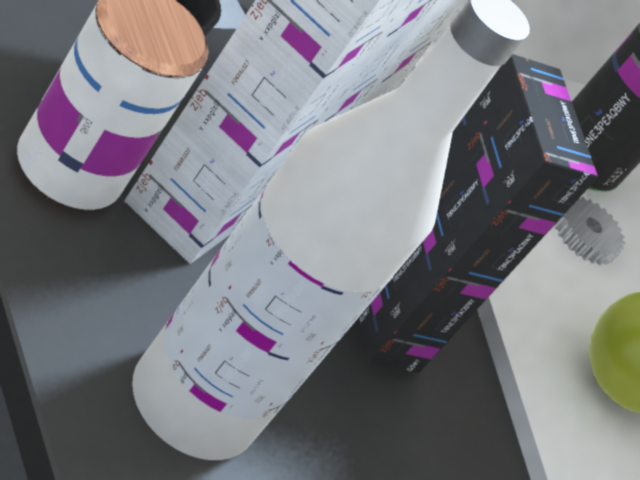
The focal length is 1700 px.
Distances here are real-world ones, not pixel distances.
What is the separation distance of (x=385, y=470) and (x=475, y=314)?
16.7cm

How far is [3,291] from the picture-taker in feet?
2.98

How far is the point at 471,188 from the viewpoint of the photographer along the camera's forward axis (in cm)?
95.7

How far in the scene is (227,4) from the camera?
1.11 meters

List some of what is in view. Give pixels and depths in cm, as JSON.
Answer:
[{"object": "box", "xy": [484, 211], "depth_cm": 94.0}, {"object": "bottle", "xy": [316, 247], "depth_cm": 79.4}]

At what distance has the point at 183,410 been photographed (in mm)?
881

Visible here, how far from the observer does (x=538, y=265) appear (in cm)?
114.1

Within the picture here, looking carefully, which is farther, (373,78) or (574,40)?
(574,40)

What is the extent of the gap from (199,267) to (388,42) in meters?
0.17

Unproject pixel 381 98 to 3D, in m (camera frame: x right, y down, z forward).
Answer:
(0.028, -0.065, 0.783)

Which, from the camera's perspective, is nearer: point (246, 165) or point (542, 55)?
point (246, 165)

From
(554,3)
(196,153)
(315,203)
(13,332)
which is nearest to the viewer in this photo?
(315,203)

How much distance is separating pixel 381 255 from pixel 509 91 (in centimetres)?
19.0

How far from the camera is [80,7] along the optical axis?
109.4 cm

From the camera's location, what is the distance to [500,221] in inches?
36.70

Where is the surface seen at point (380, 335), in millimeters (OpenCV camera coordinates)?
(36, 57, 1010)

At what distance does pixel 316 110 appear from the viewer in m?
0.94

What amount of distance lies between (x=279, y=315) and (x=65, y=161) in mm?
189
